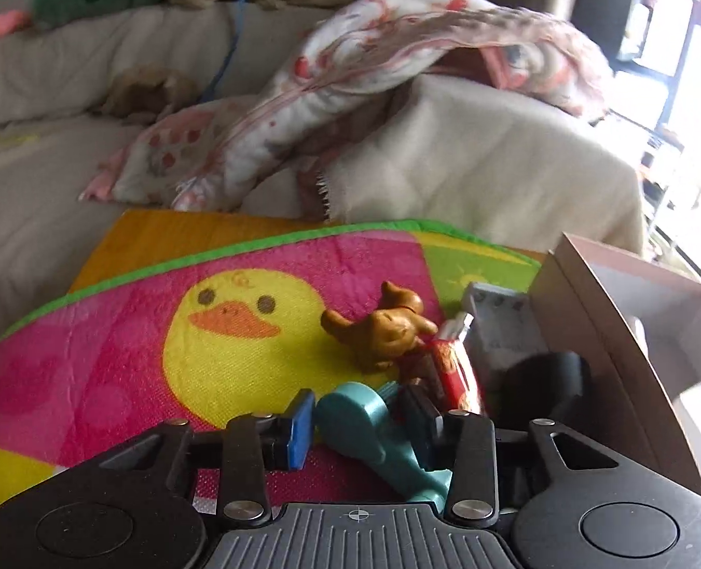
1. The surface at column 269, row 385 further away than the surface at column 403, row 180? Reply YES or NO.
NO
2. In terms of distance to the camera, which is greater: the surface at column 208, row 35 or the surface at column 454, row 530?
the surface at column 208, row 35
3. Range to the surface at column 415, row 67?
about 11.6 inches
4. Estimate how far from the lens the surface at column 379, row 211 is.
about 12.4 inches
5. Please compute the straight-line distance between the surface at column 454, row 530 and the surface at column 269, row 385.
about 5.3 inches
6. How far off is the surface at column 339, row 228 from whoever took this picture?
about 11.8 inches
